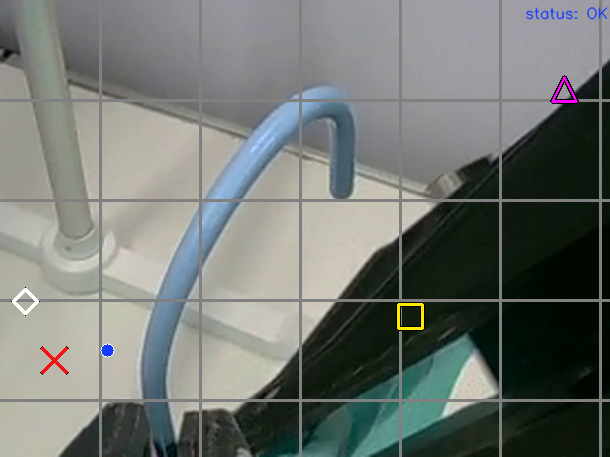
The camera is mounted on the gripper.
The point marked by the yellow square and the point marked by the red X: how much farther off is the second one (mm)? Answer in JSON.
{"value_mm": 425}
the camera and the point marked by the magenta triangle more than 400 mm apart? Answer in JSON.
{"value": true}
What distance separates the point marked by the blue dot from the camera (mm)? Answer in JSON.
{"value_mm": 607}
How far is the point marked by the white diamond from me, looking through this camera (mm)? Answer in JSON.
{"value_mm": 625}
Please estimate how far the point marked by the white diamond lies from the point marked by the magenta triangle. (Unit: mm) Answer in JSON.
{"value_mm": 435}
